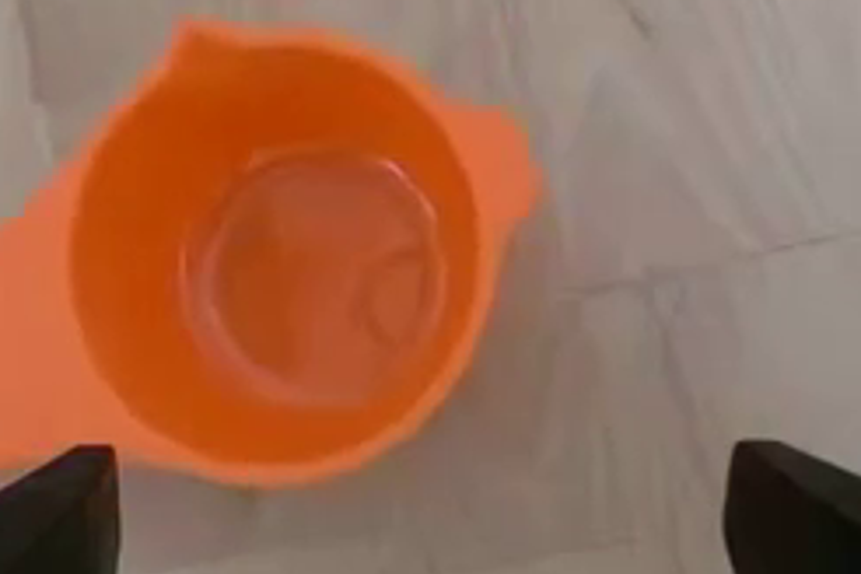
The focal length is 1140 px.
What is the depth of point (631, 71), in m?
0.206
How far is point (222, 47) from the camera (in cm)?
18.3
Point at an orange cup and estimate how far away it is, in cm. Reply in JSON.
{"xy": [215, 316], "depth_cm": 21.6}
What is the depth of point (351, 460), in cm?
17.3
